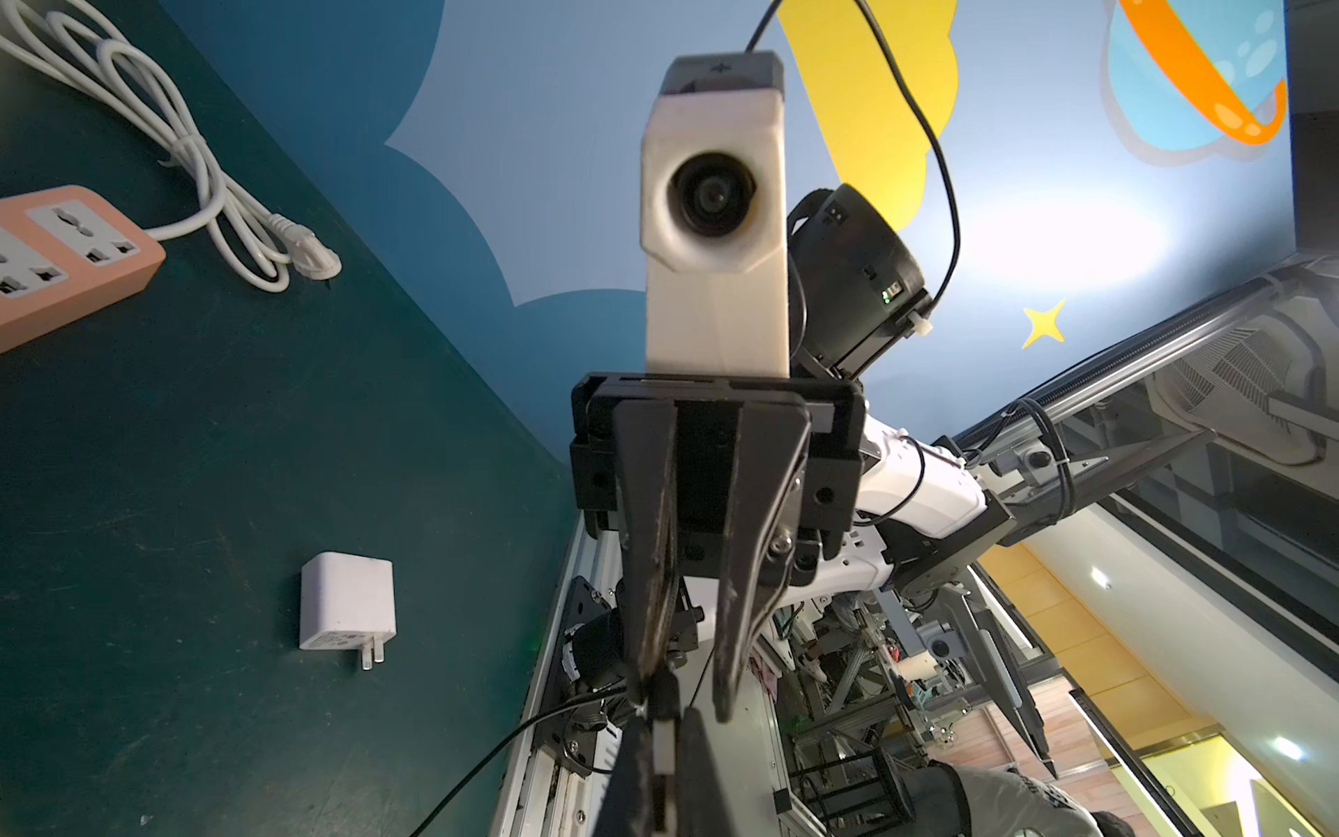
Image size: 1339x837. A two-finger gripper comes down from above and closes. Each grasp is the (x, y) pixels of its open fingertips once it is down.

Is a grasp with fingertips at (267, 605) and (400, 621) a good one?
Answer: Yes

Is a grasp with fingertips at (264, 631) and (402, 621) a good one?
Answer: Yes

